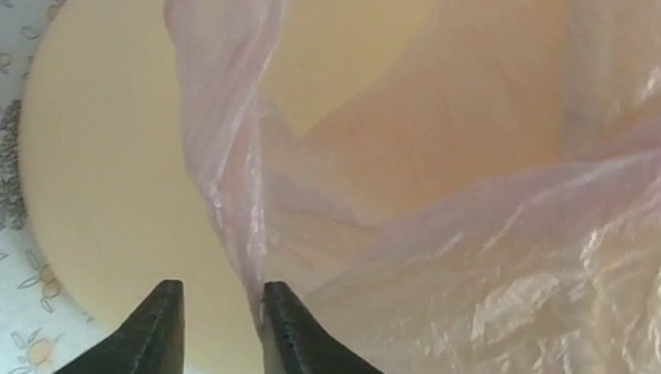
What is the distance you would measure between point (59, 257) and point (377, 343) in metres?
0.190

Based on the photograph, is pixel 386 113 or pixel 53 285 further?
pixel 53 285

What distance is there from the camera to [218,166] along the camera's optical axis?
0.160m

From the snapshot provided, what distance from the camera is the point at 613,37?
0.475 feet

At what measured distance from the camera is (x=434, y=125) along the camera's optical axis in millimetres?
169

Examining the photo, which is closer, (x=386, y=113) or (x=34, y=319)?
(x=386, y=113)

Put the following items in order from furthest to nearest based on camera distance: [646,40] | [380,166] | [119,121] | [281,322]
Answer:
[119,121]
[380,166]
[646,40]
[281,322]

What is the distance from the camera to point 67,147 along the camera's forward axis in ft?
0.847

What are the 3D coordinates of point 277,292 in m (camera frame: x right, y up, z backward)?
(-0.011, -0.021, -0.133)

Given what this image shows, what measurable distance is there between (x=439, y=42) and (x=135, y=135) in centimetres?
12.0

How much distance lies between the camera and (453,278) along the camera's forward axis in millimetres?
147

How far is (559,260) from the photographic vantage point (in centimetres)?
14.3

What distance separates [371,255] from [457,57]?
5.3cm

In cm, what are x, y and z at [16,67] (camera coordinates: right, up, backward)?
(-13.7, 5.3, -27.5)

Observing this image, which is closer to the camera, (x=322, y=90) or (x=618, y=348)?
(x=618, y=348)

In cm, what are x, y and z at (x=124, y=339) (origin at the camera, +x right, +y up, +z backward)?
(-3.2, -2.4, -10.1)

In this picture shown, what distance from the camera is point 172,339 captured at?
0.408 feet

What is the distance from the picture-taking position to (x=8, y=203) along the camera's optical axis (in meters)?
0.274

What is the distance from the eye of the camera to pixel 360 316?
0.153 m

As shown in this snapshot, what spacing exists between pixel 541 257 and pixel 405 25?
6.9 cm

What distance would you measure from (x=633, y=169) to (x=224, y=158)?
0.088 metres

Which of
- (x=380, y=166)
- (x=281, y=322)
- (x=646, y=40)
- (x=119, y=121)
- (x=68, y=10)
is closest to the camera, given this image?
(x=281, y=322)

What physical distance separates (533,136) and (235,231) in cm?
7.2
